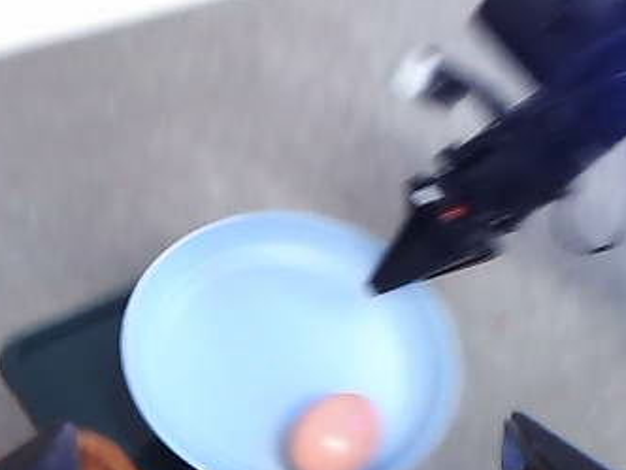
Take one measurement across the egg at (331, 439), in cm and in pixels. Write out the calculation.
Real size: about 5.7 cm
Endpoints: (289, 439), (379, 439)
Apparent size = 379 - 289 = 90 px
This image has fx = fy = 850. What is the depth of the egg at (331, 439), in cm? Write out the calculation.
Depth = focal length * real size / apparent size = 850 * 5.7 / 90 = 53.8 cm
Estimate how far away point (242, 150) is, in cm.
82.4
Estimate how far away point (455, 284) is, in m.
0.729
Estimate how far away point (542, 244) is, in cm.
78.4
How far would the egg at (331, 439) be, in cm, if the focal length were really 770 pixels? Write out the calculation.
Depth = focal length * real size / apparent size = 770 * 5.7 / 90 = 48.8 cm
